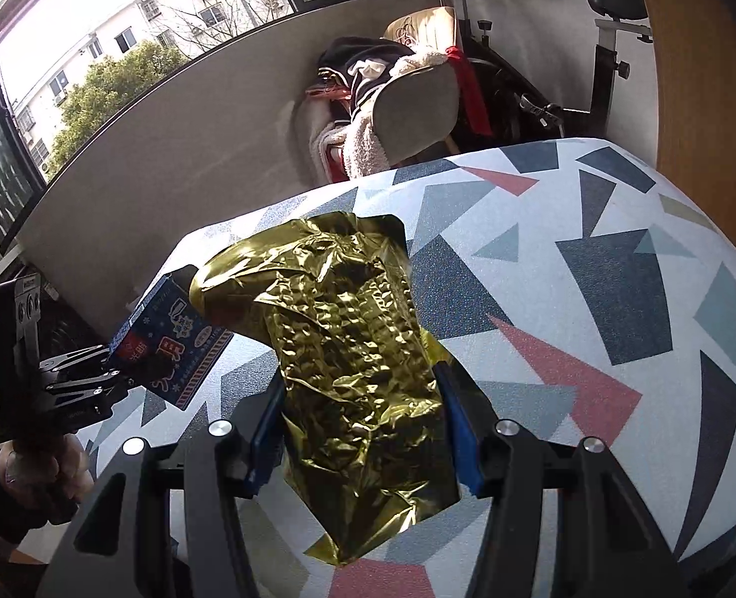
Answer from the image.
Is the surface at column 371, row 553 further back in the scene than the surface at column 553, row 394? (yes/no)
No.

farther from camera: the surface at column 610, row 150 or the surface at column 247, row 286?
surface at column 610, row 150

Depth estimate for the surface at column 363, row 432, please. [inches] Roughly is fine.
3

